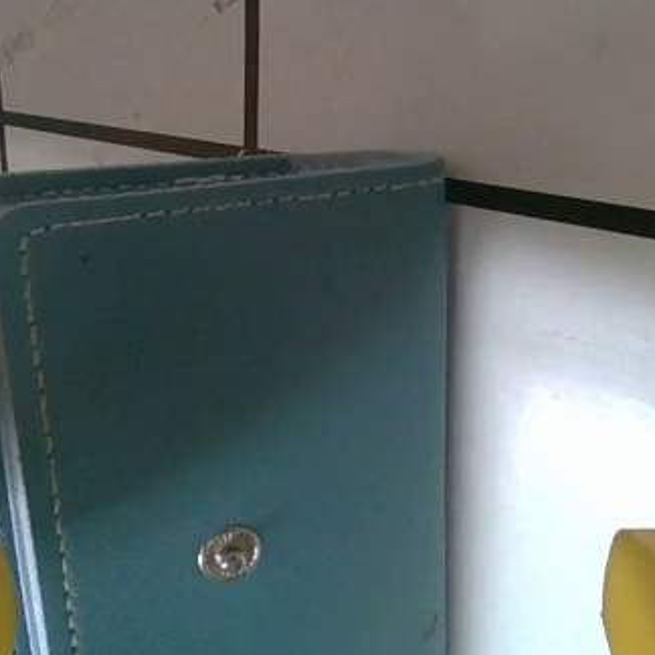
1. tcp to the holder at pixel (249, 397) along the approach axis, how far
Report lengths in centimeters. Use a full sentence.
Moving straight along its axis, the tool tip reaches the level of the holder after 2.8 cm.
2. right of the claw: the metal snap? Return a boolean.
False
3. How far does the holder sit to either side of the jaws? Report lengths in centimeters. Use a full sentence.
Measured sideways from the fingers, the position of the holder is 0.8 cm left.
